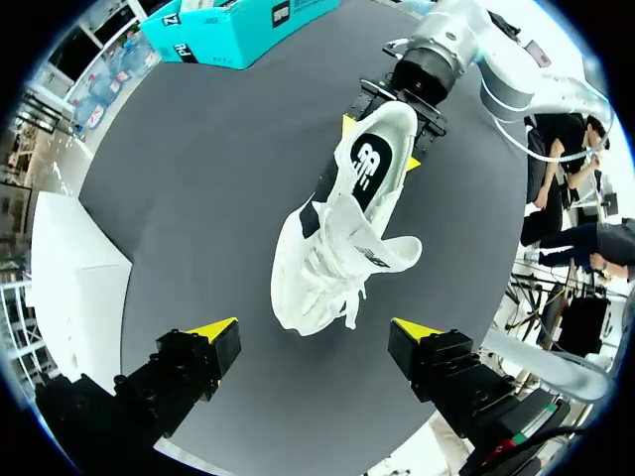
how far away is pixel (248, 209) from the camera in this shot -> Approx. 27.3cm
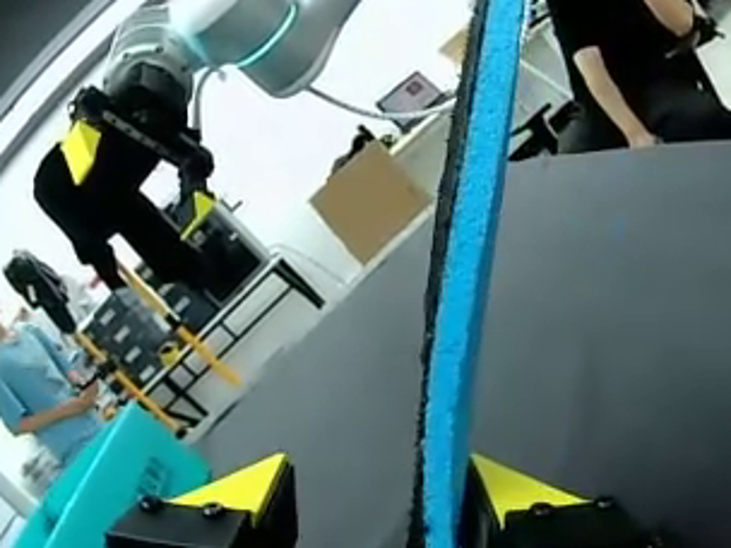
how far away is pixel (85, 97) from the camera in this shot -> Approx. 31.9cm
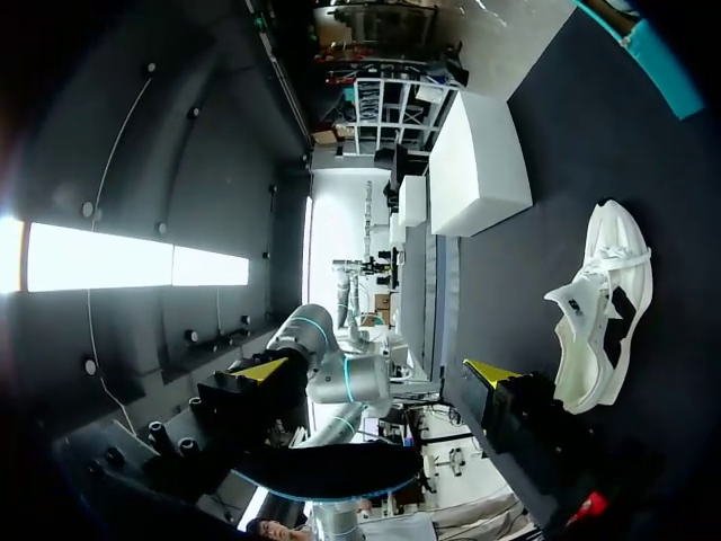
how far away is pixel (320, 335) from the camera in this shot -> Approx. 43.0cm
